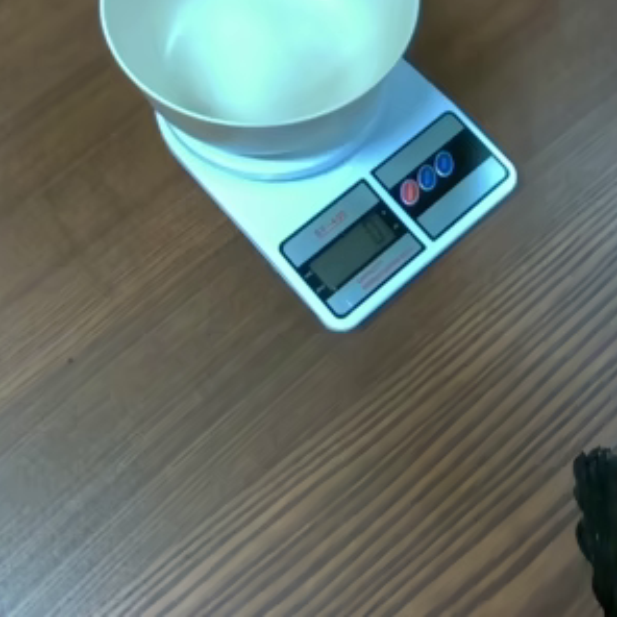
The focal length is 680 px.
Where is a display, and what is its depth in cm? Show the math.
Pixel: (367, 238)
Opposite edges: (319, 278), (386, 222)
Span in the image = √((386 − 319)² + (278 − 222)²) = 87 px
True span ≈ 5.2 cm
Distance = focal length × true span ÷ span in the image = 680 × 5.2 ÷ 87 = 40.6 cm
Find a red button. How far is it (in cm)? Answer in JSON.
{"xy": [409, 190], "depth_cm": 40.1}
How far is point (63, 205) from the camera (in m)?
0.424
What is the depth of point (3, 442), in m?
0.374
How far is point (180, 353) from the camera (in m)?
0.390
